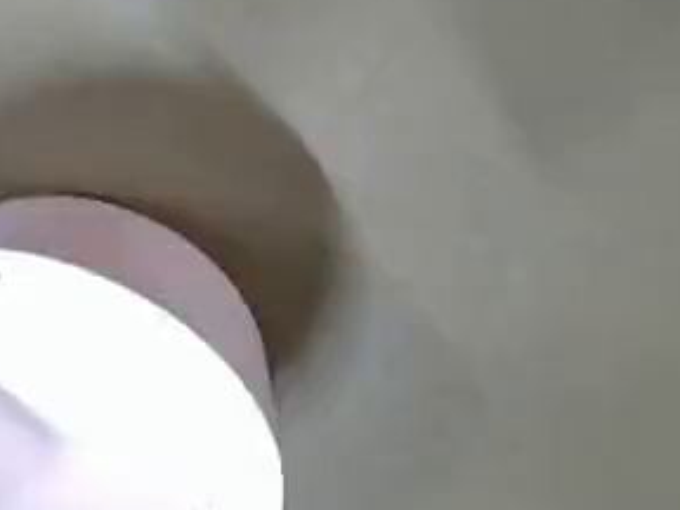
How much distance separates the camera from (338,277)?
234mm

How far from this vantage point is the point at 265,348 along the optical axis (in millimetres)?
248

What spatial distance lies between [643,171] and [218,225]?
0.320ft

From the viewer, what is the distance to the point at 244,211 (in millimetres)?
225

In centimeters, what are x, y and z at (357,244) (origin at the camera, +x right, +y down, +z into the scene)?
(0.4, -0.3, 22.8)

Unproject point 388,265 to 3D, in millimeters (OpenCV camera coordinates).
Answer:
(11, 3, 230)

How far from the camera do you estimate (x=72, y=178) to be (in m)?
0.224

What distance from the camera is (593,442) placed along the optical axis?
0.841 feet

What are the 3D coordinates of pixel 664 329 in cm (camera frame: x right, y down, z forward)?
(7.6, 1.8, 23.4)

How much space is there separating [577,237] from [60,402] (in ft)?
0.449

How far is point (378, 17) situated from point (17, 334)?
119mm

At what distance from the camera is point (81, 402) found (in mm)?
238

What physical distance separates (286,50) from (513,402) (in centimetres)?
11.2

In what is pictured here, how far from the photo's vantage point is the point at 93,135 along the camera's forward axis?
21.7 centimetres

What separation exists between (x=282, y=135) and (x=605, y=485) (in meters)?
0.134

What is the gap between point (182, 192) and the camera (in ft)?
0.734

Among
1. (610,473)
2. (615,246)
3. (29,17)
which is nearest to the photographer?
(29,17)

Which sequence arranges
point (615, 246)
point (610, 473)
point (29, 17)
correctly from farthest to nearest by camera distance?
point (610, 473) > point (615, 246) > point (29, 17)

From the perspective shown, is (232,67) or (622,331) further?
(622,331)

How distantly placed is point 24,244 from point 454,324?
110 millimetres

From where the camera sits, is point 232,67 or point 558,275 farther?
point 558,275

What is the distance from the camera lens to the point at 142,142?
216 millimetres

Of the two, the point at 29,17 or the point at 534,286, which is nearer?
the point at 29,17
